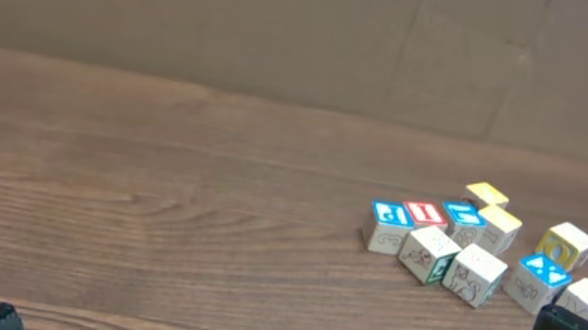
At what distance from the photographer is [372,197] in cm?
46.5

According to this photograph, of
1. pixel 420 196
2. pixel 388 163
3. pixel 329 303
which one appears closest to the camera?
pixel 329 303

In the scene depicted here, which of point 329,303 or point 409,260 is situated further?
point 409,260

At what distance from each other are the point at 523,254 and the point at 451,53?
263 millimetres

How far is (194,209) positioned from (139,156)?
0.089 m

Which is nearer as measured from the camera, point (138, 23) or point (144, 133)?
point (144, 133)

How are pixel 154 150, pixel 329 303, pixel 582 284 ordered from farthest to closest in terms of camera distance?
pixel 154 150, pixel 582 284, pixel 329 303

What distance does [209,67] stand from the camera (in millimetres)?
596

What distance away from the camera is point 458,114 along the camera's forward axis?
633mm

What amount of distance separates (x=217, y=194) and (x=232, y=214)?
2.8 centimetres

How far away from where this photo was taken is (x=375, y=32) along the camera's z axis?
57.8 cm

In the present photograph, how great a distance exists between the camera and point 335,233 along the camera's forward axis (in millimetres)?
405

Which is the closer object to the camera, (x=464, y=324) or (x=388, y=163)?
(x=464, y=324)

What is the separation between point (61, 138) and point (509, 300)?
40.3cm

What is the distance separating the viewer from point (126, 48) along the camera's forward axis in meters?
0.580

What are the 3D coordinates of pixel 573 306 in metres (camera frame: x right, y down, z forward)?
(0.200, 0.102, 0.357)

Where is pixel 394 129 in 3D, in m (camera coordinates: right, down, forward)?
(0.126, -0.045, 0.619)

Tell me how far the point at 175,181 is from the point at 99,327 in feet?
0.533

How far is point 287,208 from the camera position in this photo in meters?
0.419

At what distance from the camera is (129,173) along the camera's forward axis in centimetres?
40.9

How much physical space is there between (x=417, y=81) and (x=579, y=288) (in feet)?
1.043

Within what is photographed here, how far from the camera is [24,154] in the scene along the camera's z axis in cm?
39.8

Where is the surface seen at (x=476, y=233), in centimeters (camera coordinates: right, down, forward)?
(15.0, 5.7, 40.8)
